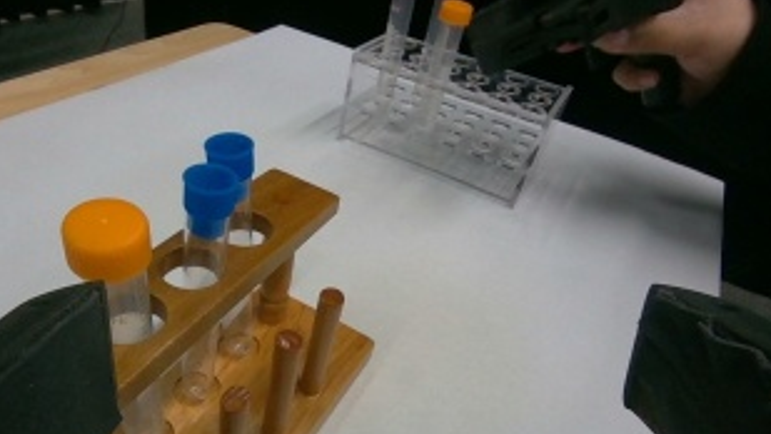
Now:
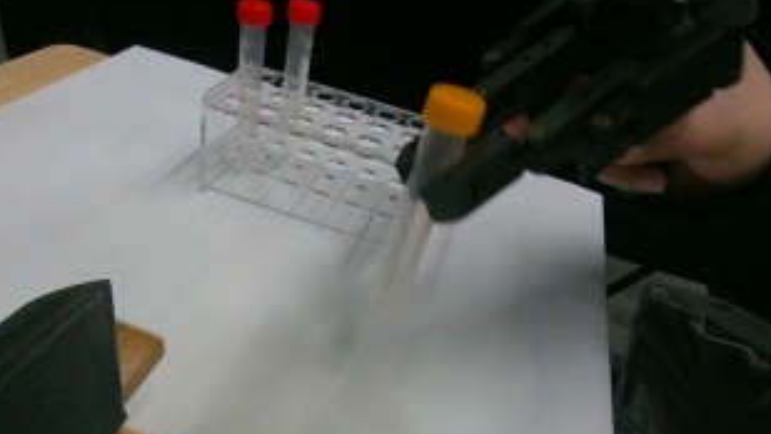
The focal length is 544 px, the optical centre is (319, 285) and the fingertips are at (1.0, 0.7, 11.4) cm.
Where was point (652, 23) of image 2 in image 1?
out of view
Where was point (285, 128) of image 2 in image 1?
[425, 83]
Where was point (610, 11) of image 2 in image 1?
out of view
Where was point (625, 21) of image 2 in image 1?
out of view
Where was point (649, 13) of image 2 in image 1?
out of view
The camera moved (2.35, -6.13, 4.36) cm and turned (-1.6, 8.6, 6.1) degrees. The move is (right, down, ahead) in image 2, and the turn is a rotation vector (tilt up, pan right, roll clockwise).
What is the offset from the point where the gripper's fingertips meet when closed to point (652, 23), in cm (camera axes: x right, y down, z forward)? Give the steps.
Same point in image 1: out of view, so can't triangulate
Estimated depth ≈ 20.3 cm
Right of the camera ≈ 12.6 cm
Down from the camera ≈ -9.9 cm
Offset = (right, down, depth) - fingertips = (12.6, -9.9, 20.3) - (1.0, 0.7, 11.4) = (11.6, -10.6, 8.9) cm
Is that point where the fingertips would close? no
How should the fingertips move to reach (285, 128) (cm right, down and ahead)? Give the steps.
Same point in image 1: (425, 83)
Lens distortion: small
Corrected for the turn = (425, 83) rotated by (1.6, -8.6, -6.1) degrees = (320, 63)
Disparity in y = 63 - 128 = -65 px
Pixels from centre = 63 - 285 = -222 px
Depth = (focal length × move down - pixels from centre × move ahead) / disparity = (544 × (-6.13) - (-222) × 4.36) / (-65) = (-3334.72 - (-967.92)) / (-65) = -2366.8 / (-65) = 36.4 cm
Right of the camera = (x - centre x) × depth / focal length = (285 - 319) × 36.4 / 544 = -2.3 cm
Down from the camera = (y - centre y) × depth / focal length = (128 - 285) × 36.4 / 544 = -10.5 cm
Offset = (right, down, depth) - fingertips = (-2.3, -10.5, 36.4) - (1.0, 0.7, 11.4) = (-3.3, -11.2, 25.0) cm
Is that point where the fingertips would close? no
